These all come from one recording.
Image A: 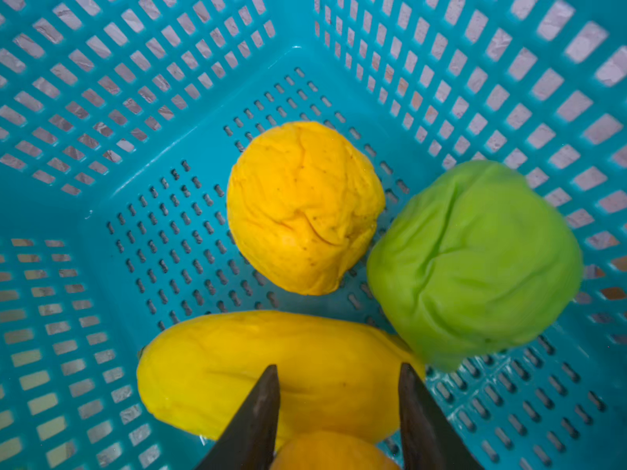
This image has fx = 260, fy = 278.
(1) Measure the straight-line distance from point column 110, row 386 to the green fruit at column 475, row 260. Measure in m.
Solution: distance from point column 110, row 386 to the green fruit at column 475, row 260 is roughly 0.180 meters
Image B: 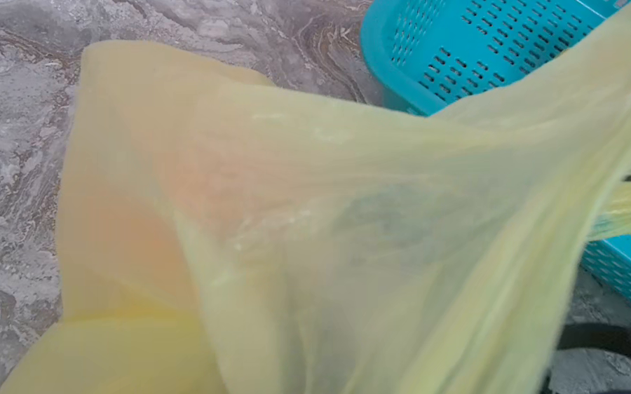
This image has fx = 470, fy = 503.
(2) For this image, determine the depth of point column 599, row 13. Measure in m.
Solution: The camera's distance to point column 599, row 13 comes out to 0.410 meters.
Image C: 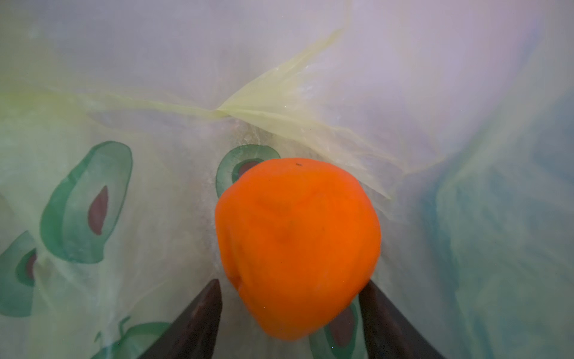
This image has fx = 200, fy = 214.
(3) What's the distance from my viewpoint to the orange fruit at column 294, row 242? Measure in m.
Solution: The range from the camera to the orange fruit at column 294, row 242 is 0.074 meters.
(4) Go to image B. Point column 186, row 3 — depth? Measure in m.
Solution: From where the picture was taken, point column 186, row 3 is about 0.359 meters away.
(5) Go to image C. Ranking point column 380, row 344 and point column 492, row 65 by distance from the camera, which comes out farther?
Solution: For point column 380, row 344 versus point column 492, row 65, the deeper object is point column 492, row 65.
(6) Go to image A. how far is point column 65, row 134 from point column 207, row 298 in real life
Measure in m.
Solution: Taking depth into account, point column 207, row 298 and point column 65, row 134 are 0.116 meters apart.
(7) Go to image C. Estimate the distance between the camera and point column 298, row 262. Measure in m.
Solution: From where the picture was taken, point column 298, row 262 is about 0.071 meters away.
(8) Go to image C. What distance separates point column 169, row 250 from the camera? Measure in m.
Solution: Along the camera's viewing axis, point column 169, row 250 is 0.114 meters out.
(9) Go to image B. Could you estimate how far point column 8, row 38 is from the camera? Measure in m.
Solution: Point column 8, row 38 appears at a camera distance of 0.332 meters.
